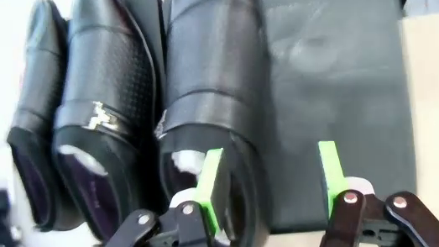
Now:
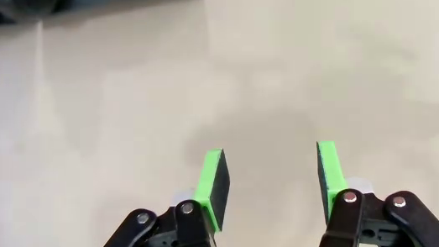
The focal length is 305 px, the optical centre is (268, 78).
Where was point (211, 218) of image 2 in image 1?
on the gripper
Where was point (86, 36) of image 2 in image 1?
hidden
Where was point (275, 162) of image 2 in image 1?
out of view
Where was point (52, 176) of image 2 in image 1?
out of view
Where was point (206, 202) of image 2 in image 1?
on the gripper
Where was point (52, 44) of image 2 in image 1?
hidden
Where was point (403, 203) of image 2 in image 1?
on the gripper
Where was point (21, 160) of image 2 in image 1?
out of view
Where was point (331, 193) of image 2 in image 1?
on the gripper
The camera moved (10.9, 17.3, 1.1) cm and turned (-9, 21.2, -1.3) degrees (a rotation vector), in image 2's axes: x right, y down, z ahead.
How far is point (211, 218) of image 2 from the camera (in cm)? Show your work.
In image 1: it moves with the camera, so can't triangulate
Depth ≈ 10.6 cm
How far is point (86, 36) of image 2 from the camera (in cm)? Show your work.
In image 1: hidden, so can't triangulate
Depth ≈ 32.1 cm
